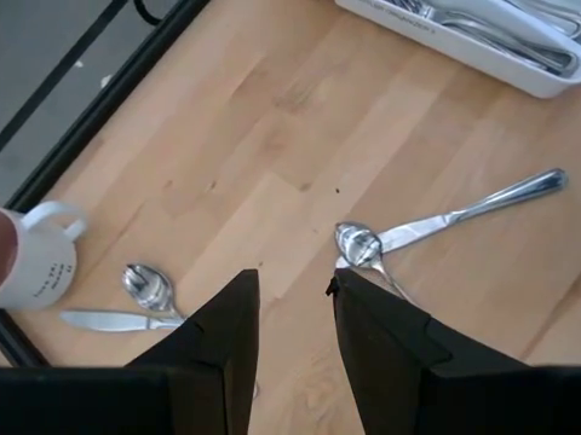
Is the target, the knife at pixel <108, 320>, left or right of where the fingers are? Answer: left
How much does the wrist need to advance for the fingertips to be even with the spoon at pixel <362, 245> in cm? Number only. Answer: 24.4
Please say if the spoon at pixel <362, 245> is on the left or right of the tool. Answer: right
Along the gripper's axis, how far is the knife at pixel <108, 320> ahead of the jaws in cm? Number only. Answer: 25.1
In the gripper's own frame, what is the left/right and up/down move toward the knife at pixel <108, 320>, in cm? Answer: 16.5 left, then 18.2 down
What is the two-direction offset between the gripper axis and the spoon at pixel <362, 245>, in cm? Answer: 9.0 right, then 9.3 down
